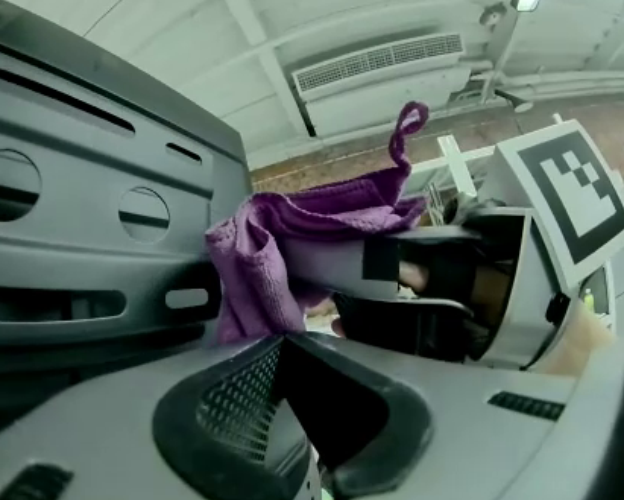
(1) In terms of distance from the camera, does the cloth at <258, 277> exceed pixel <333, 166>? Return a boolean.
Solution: false
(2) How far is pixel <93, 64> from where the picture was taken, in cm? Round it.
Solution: Around 14 cm.
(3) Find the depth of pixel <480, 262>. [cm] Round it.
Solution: Maybe 10 cm.
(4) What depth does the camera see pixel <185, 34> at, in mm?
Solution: About 897 mm from the camera.
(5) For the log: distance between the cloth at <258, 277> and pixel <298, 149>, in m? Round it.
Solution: It comes to 2.20 m.
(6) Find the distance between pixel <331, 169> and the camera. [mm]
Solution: 2032 mm, roughly.
